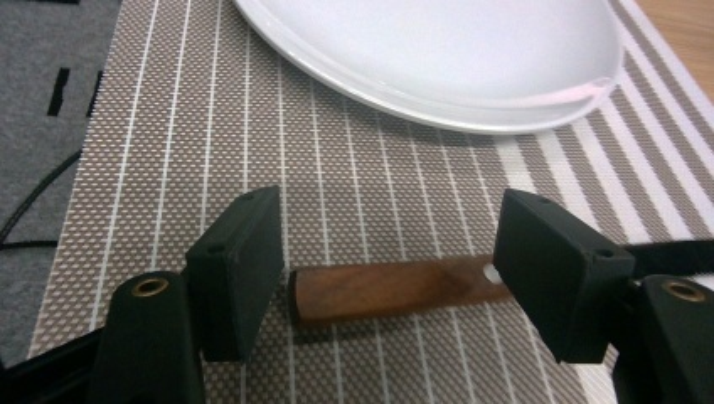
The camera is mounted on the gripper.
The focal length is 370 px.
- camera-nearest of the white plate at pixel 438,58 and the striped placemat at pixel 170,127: the striped placemat
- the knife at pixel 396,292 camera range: 10.9 centimeters
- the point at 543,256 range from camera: 8.0 centimeters
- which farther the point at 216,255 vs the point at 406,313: the point at 406,313
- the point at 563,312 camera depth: 7.4 centimeters
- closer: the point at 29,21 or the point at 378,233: the point at 378,233
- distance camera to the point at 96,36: 91.6 centimeters
